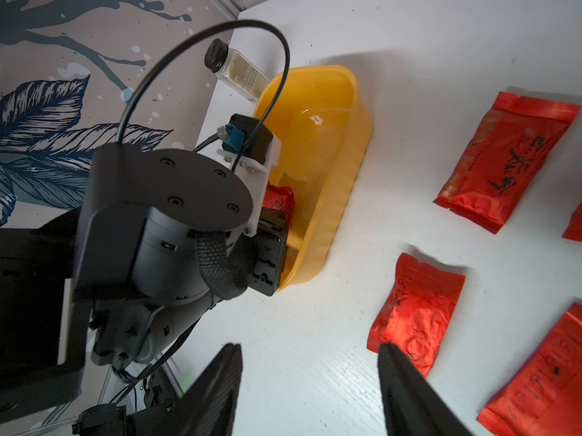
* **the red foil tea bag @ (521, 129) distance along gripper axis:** 144mm
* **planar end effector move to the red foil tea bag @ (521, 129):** right 170mm, then up 58mm
